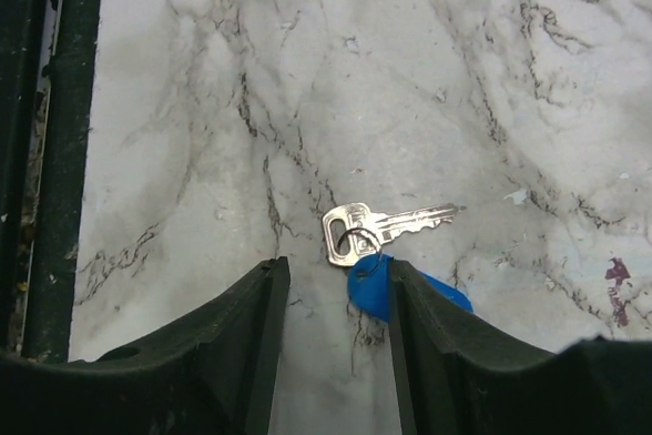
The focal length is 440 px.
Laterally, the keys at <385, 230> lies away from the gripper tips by 2 cm right.
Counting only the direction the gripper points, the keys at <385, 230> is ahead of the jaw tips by 2 cm.
